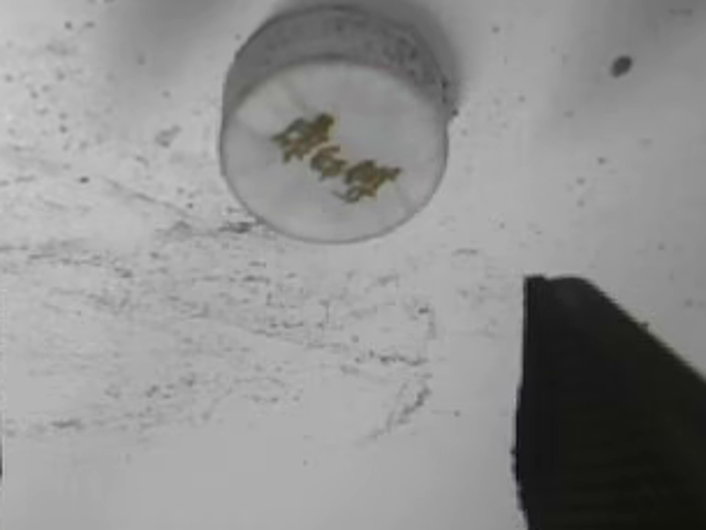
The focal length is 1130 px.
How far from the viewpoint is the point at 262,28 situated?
0.458 ft

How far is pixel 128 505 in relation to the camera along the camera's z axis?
0.201m

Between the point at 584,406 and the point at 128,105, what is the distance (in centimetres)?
7.4

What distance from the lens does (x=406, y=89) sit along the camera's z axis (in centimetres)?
13.2

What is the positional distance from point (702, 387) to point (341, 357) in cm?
8.4

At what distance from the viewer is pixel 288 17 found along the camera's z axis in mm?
138

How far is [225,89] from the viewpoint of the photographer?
141 mm

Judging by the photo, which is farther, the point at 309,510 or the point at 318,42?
the point at 309,510

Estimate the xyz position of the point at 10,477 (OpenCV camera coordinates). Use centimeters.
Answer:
(-5.9, 3.6, 19.7)

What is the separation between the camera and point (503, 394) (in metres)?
0.181

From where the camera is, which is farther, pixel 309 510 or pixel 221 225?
pixel 309 510

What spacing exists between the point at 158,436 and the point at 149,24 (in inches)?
3.03

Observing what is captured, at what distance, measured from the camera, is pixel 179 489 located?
0.649 ft

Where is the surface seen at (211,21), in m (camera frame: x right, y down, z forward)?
(-0.018, -0.030, 0.139)

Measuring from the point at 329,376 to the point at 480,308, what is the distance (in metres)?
0.027

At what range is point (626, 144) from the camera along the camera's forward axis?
150mm
